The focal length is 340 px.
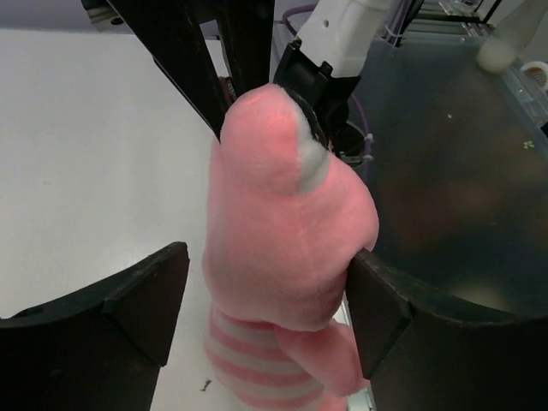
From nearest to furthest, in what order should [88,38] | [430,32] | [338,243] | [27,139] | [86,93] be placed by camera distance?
[338,243] < [27,139] < [86,93] < [88,38] < [430,32]

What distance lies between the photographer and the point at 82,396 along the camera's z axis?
0.251 feet

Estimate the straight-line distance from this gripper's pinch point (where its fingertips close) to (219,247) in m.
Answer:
0.03

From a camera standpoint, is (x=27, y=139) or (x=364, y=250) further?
(x=27, y=139)

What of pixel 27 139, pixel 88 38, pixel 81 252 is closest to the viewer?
pixel 81 252

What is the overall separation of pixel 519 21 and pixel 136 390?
76.8 cm

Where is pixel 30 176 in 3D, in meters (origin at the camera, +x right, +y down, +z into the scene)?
(-0.285, -0.039, 0.384)

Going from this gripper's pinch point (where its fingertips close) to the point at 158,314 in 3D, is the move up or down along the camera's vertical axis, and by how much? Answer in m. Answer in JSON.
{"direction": "down", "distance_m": 0.022}

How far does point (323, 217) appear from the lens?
0.11 meters

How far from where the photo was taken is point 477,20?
78.0 centimetres

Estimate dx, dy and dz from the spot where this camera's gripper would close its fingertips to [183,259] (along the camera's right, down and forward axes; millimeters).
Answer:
(-37, 6, 4)

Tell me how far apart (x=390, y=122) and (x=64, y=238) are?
0.49 meters

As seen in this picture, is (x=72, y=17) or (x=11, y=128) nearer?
(x=11, y=128)

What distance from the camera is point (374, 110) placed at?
0.55 metres

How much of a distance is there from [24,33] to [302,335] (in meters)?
0.62

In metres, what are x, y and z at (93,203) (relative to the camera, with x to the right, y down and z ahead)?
(-0.209, -0.008, 0.381)

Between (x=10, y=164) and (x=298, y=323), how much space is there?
425 mm

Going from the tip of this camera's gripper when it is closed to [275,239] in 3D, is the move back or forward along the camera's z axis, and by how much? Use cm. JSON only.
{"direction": "back", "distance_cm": 3.8}

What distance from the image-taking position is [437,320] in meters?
0.07

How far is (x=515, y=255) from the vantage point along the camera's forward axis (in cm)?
45.0

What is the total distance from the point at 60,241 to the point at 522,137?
725mm

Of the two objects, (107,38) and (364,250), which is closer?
(364,250)

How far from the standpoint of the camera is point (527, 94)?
2.102ft

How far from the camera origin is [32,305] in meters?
0.32

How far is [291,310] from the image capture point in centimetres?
11.9

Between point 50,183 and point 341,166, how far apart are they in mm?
390

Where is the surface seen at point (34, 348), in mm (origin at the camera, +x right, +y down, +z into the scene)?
(-44, 25, 60)
